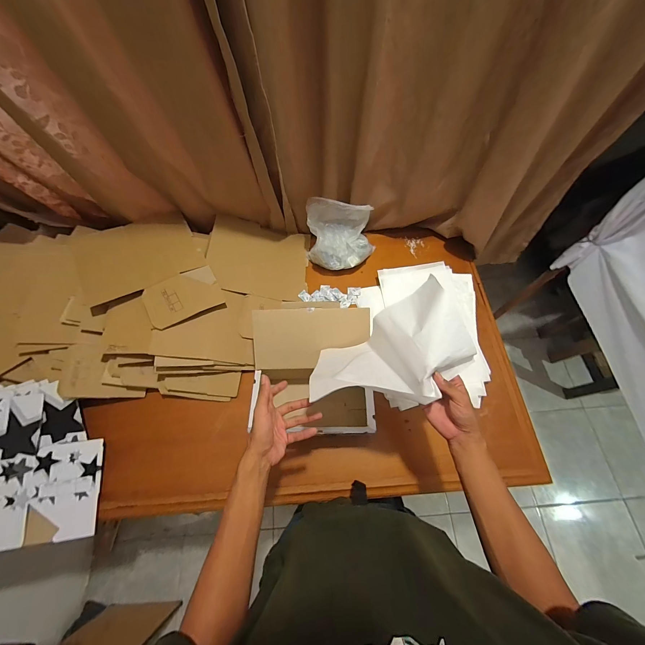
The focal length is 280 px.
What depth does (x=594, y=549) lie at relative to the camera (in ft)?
3.934

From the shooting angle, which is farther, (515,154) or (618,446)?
(618,446)

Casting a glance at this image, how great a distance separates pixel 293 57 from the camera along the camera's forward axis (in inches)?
19.91

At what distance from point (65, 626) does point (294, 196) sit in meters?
1.855

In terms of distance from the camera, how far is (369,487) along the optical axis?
26.25 inches

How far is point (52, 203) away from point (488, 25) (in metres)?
1.207

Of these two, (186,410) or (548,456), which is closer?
(186,410)

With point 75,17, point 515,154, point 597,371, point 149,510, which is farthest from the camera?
point 597,371

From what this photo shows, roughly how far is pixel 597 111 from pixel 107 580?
7.474 feet

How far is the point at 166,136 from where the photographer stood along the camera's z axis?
626mm

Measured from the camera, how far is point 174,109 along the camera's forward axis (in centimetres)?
56.3

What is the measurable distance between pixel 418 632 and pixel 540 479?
2.149 feet

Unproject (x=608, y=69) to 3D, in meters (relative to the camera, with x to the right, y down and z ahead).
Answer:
(0.514, -0.455, 0.495)

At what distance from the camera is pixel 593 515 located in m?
1.301

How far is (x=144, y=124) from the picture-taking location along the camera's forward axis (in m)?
0.593

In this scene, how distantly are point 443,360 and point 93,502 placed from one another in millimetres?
852

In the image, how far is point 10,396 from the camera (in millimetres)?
697

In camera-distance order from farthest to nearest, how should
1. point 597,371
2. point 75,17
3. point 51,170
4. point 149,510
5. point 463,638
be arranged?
1. point 597,371
2. point 51,170
3. point 149,510
4. point 75,17
5. point 463,638

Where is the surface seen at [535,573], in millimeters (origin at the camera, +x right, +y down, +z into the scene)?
(277, 327, 358)

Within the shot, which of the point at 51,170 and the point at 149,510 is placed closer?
the point at 149,510

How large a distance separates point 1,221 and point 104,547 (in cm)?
138.6

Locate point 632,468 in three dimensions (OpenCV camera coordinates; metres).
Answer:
(1.555, 0.732, 1.382)

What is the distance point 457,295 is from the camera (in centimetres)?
83.0
